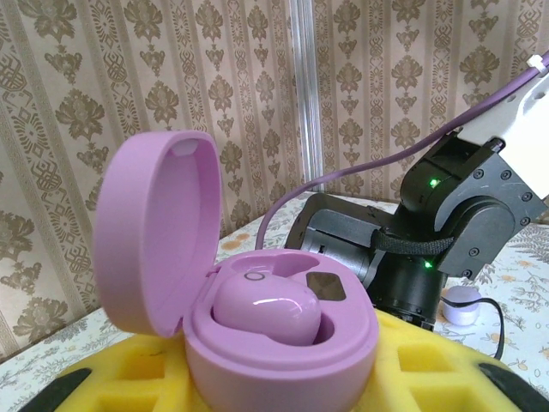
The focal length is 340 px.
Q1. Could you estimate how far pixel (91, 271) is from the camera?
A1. 53.2 cm.

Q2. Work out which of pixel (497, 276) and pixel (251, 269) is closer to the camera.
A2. Pixel (251, 269).

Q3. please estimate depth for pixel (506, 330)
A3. 40.1 cm.

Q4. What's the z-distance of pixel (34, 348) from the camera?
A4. 46.0 cm.

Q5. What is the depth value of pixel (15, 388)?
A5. 40.0 cm.

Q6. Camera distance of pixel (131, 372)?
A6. 6.3 cm.

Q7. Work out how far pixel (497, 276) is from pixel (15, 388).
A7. 66.3 cm.

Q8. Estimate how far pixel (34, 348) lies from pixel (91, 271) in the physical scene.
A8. 12.4 cm.

